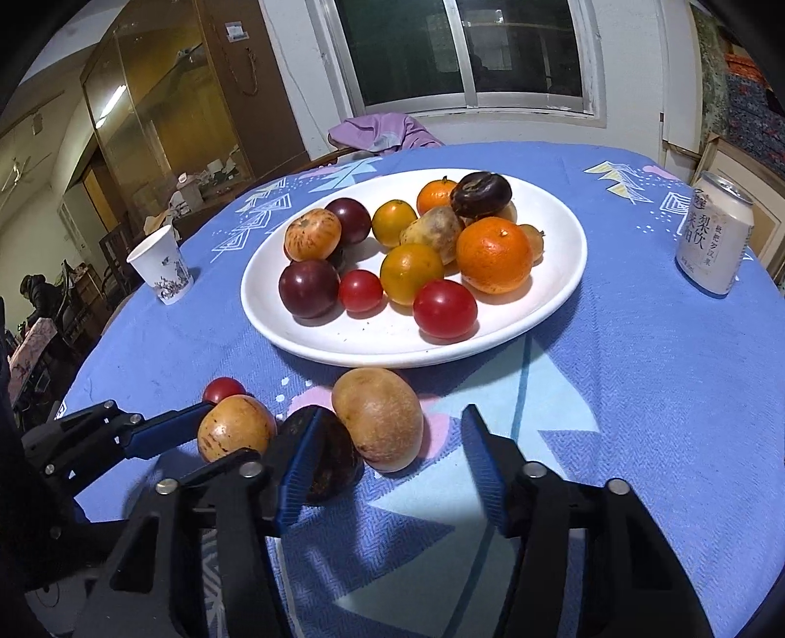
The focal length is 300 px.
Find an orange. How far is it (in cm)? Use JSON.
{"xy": [494, 251], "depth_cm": 15.3}
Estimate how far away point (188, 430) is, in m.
0.12
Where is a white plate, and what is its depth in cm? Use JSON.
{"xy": [388, 339], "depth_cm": 17.3}
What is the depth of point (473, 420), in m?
0.11
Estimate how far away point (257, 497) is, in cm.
6.7
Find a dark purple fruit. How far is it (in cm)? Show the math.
Pixel: (306, 284)
Edge pixels: (309, 260), (309, 318)
Size in pixels = 318 - 260 = 58 px
True size ≈ 3.6 cm
Distance = focal length · true size / size in pixels = 300 · 3.6 / 58 = 18.6 cm
